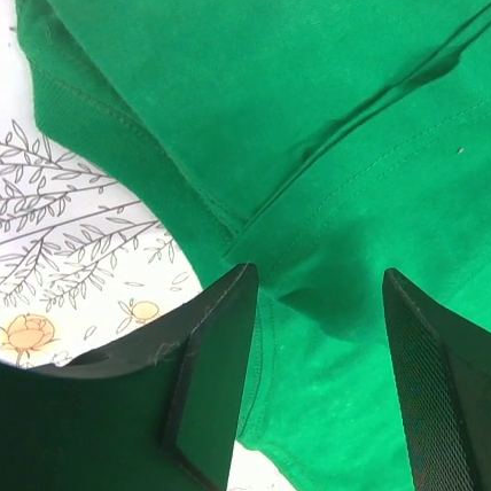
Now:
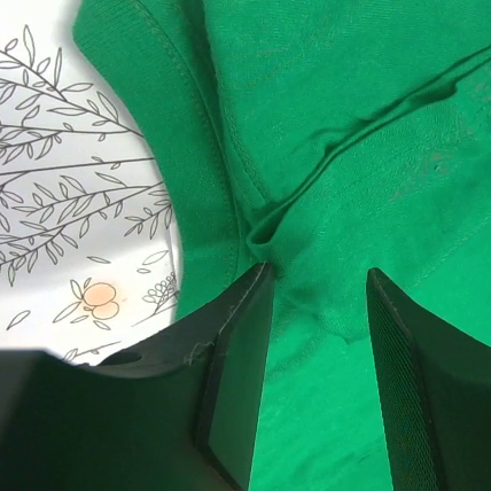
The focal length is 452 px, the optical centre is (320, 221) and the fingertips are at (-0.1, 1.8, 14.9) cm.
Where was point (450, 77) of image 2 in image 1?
[451, 48]
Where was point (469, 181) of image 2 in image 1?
out of view
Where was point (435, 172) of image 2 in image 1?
[459, 155]
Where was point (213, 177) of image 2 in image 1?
[201, 207]
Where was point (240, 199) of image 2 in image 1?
[223, 225]
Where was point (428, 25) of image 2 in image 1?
[395, 3]
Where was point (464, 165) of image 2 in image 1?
out of view
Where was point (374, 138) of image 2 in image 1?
[358, 134]
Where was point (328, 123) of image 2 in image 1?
[297, 134]
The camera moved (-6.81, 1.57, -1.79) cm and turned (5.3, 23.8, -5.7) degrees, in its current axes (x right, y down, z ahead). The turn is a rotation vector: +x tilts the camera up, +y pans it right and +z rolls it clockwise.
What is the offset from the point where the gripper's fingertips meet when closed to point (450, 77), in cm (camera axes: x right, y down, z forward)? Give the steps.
In image 1: (451, 48)
Lens distortion: small
With the camera's turn undone = (451, 48) rotated by (-5.3, -23.8, 5.7) degrees = (272, 104)
Shift in x = 272 - 450 = -178 px
Pixels from centre = 272 - 320 = -48 px
Depth = (focal length * move right - pixels from centre * move ahead) / shift = (452 * (-6.81) - (-48) * (-1.79)) / (-178) = (-3078.12 - 85.92) / (-178) = -3164.04 / (-178) = 17.8 cm
Right of the camera = (x - centre x) * depth / focal length = (450 - 320) * 17.8 / 452 = 5.1 cm
Down from the camera = (y - centre y) * depth / focal length = (77 - 221) * 17.8 / 452 = -5.7 cm
From the fingertips = (right, down, depth) - fingertips = (5.1, -5.7, 17.8) - (-0.1, 1.8, 14.9) = (5.2, -7.5, 2.9) cm
Between the fingers? no
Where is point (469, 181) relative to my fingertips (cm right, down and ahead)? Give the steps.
In image 1: out of view, so can't triangulate
Estimated depth: about 20.3 cm
Right of the camera = (x - centre x) * depth / focal length = (469 - 320) * 20.3 / 452 = 6.7 cm
Down from the camera = (y - centre y) * depth / focal length = (181 - 221) * 20.3 / 452 = -1.8 cm
From the fingertips = (right, down, depth) - fingertips = (6.7, -1.8, 20.3) - (-0.1, 1.8, 14.9) = (6.8, -3.6, 5.4) cm
Between the fingers? no
